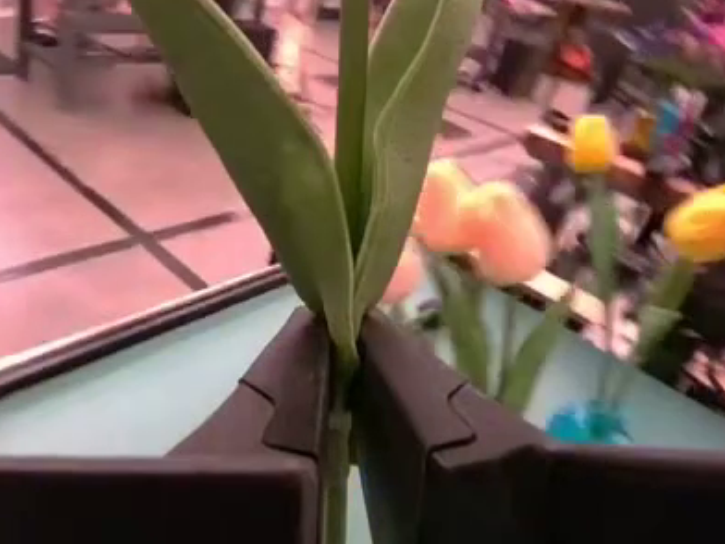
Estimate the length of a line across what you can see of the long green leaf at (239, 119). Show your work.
Physical size ≈ 1.3 cm
Edges: (209, 137), (284, 93)
Size in pixels = √((284 − 209)² + (137 − 93)²) = 87 px
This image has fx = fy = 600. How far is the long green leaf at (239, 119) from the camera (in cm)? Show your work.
Depth = focal length × physical size / size in pixels = 600 × 1.3 / 87 = 9.0 cm
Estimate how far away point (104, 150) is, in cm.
313.2
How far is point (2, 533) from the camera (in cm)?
3.5
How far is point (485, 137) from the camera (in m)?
4.500
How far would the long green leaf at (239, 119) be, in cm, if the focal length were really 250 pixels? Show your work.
Depth = focal length × physical size / size in pixels = 250 × 1.3 / 87 = 3.7 cm
